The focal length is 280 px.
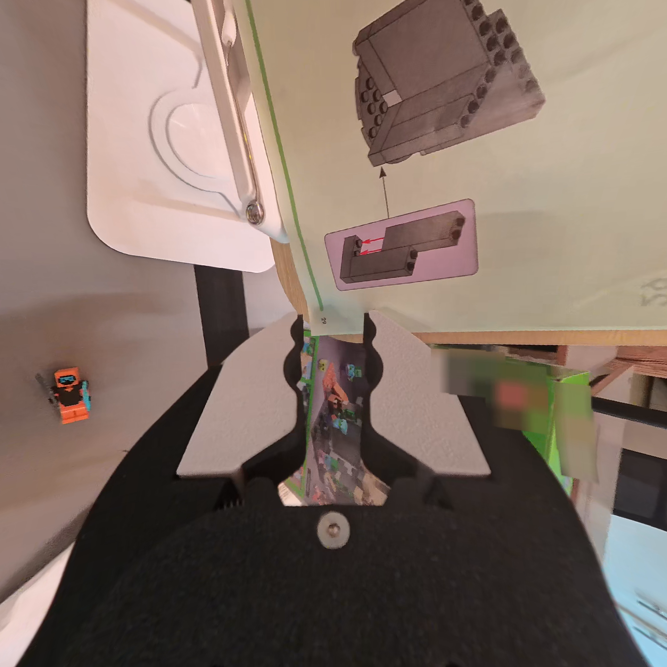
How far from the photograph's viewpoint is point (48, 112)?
0.211 meters

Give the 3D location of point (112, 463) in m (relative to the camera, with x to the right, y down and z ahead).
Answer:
(-0.203, 0.120, 0.257)

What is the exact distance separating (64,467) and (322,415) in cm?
22.6

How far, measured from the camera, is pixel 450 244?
0.361ft

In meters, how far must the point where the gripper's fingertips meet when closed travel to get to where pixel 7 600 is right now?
0.339

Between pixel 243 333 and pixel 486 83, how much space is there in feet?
0.927

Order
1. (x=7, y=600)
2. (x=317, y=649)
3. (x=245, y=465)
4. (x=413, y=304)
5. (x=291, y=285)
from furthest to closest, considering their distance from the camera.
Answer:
(x=7, y=600) > (x=291, y=285) > (x=413, y=304) > (x=245, y=465) > (x=317, y=649)

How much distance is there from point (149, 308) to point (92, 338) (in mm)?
49

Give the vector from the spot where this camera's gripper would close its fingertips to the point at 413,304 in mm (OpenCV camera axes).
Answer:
(36, -4, -19)

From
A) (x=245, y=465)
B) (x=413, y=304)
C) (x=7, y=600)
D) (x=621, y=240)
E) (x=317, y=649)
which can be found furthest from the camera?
(x=7, y=600)

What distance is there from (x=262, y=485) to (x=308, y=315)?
107mm

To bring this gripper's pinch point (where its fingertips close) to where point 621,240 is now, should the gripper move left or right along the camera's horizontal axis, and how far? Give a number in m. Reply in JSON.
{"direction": "right", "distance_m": 0.090}

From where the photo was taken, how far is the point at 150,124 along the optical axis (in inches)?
9.57

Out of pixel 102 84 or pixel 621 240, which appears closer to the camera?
pixel 621 240

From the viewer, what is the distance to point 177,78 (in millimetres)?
251

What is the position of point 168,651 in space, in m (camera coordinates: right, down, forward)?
(-0.022, 0.043, 0.038)

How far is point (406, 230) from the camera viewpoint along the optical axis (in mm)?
116

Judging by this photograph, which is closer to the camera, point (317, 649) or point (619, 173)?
point (317, 649)

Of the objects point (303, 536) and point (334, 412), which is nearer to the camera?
point (303, 536)

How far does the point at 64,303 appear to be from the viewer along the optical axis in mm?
227

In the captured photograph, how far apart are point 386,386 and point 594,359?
1703mm

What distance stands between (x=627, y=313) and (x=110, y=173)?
0.338m

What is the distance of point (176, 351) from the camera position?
0.278 metres

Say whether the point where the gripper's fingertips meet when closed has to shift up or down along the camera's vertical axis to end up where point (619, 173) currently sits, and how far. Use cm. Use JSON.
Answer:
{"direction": "up", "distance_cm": 3.9}

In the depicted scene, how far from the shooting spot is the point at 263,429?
0.072 metres

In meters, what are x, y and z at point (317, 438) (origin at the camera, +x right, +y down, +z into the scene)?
(-0.017, 0.112, 0.297)

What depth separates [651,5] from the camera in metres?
0.071
